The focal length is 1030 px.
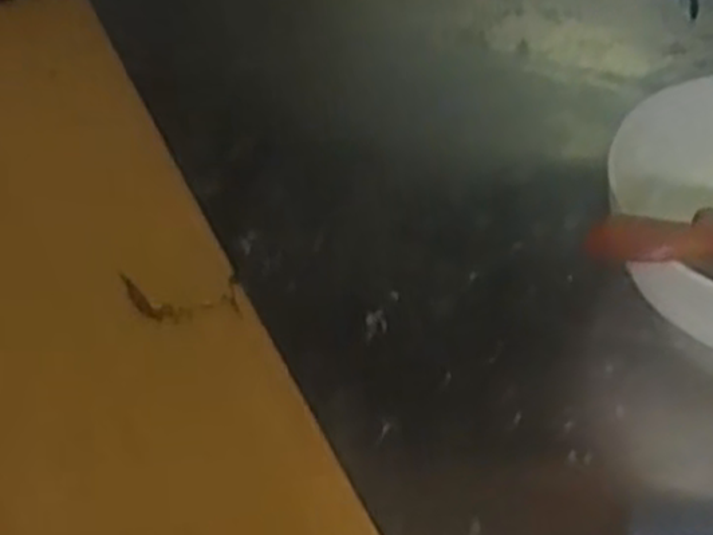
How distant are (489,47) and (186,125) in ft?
0.687

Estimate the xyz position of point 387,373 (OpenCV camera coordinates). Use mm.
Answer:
(15, 50, 489)

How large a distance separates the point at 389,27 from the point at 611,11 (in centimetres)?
15.3

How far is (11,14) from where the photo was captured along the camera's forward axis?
67.4 centimetres

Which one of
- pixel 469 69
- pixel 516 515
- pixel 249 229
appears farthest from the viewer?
pixel 469 69

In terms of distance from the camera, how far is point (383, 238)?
1.774 feet

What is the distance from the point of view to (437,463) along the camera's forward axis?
0.452 meters

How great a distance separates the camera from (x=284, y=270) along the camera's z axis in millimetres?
538

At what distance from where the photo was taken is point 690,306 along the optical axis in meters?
0.426

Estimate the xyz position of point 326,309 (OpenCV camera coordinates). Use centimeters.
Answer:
(-1.5, 2.1, 51.8)

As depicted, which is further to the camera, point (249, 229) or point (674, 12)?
point (674, 12)

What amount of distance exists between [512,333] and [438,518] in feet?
0.352

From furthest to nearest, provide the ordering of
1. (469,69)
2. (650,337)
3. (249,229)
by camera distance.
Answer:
(469,69) → (249,229) → (650,337)

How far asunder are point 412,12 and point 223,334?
30.1 cm

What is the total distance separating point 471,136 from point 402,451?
0.789 feet

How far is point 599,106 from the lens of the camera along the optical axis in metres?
0.613

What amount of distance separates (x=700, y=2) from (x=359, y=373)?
37.9 centimetres

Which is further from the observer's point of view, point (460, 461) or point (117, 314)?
point (117, 314)

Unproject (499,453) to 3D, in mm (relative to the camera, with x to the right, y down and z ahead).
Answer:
(63, 83, 453)

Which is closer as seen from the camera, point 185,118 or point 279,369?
point 279,369

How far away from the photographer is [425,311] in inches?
20.15

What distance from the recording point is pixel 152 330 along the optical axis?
20.34 inches

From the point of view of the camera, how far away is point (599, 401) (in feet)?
1.551
